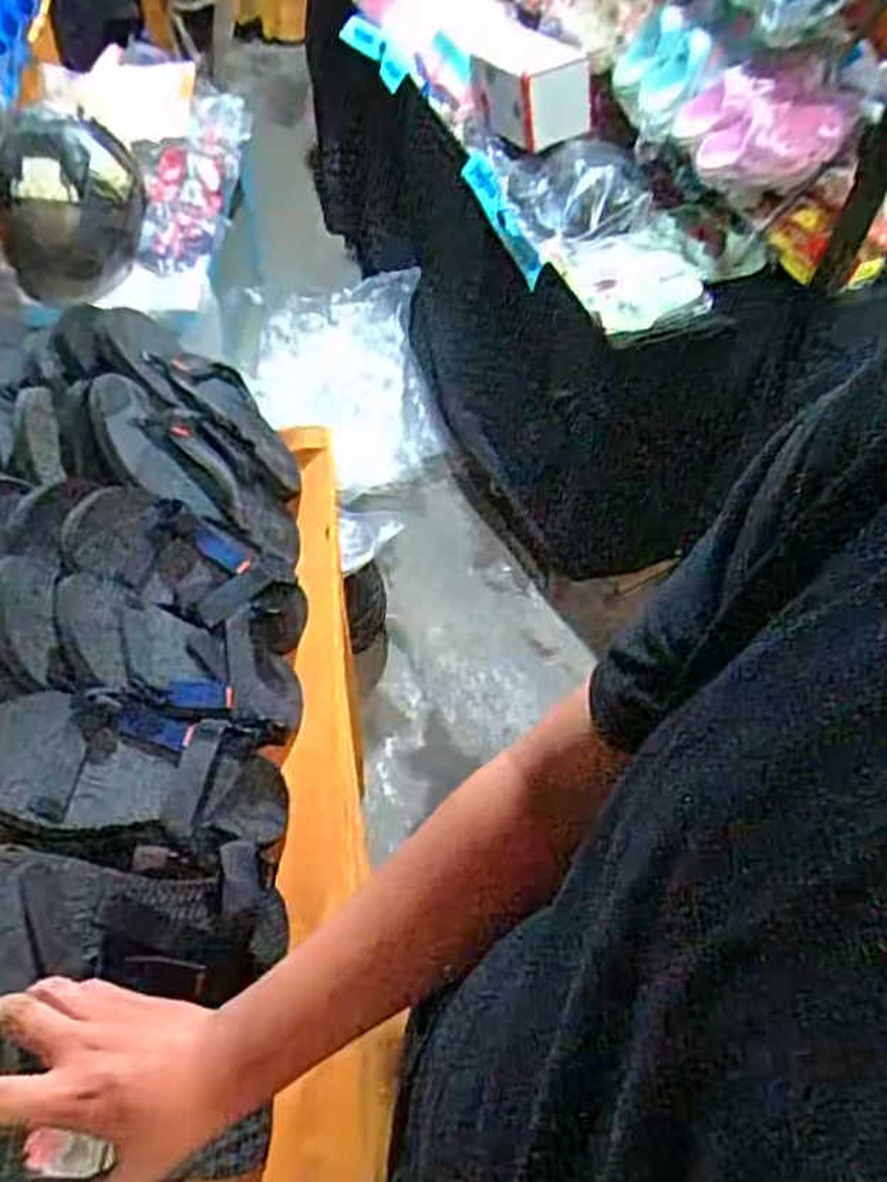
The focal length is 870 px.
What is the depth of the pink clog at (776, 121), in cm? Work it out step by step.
Edges: (672, 123), (852, 132)
Physical span: about 24.6 cm
Span in the image = sqrt((852 - 672)^2 + (132 - 123)^2) = 180 px
Depth = focal length * physical span / span in the image = 870 * 24.6 / 180 = 118.9 cm
